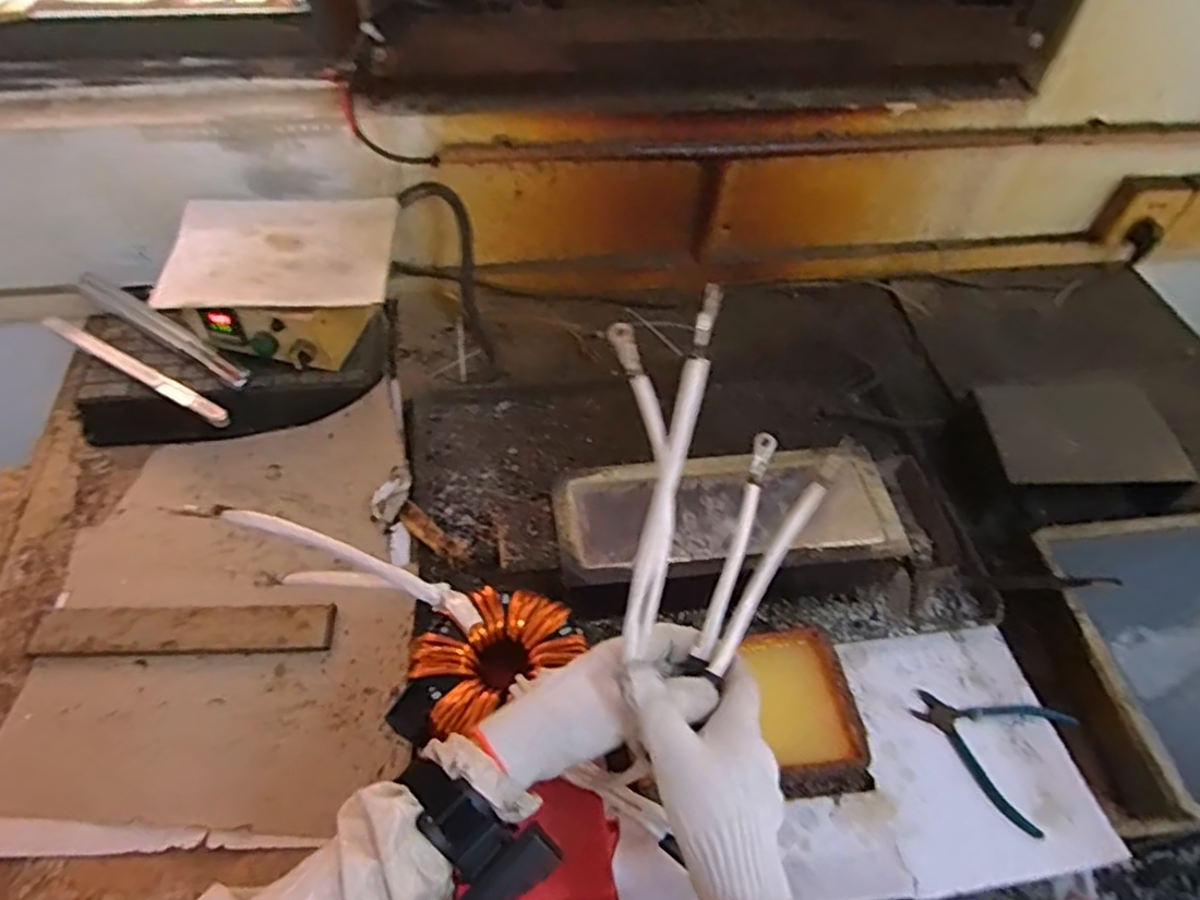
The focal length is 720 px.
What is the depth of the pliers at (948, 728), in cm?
67.1
